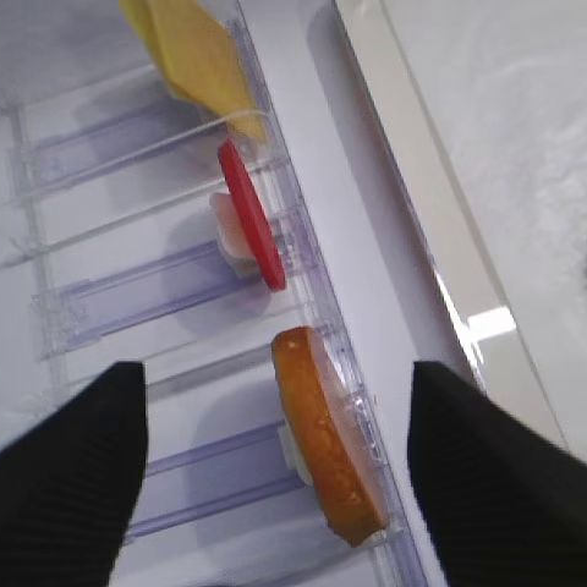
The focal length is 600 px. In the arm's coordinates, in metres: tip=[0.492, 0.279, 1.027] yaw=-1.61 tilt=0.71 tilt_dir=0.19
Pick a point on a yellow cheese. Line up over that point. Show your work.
Yellow cheese: at (196, 55)
Where the gripper would land: (335, 430)
Error right in the picture ≈ -0.073 m
Error up in the picture ≈ 0.204 m
Picture right, in the arm's axes = (cos(yaw), sin(yaw)) = (cos(-1.61), sin(-1.61)) = (-0.039, -0.999)
Picture up, in the arm's axes = (-sin(yaw), cos(yaw)) = (0.999, -0.039)
Move = error right × picture right + error up × picture up = -0.073 × (-0.039, -0.999) + 0.204 × (0.999, -0.039) = (0.207, 0.065) m
Target = tip + move = (0.492, 0.279) + (0.207, 0.065) = (0.699, 0.344) m
Length of the move = √(0.207² + 0.065²) = 0.217 m
Lined up already (within 0.02 m)? 0.217 ≥ 0.02, so no
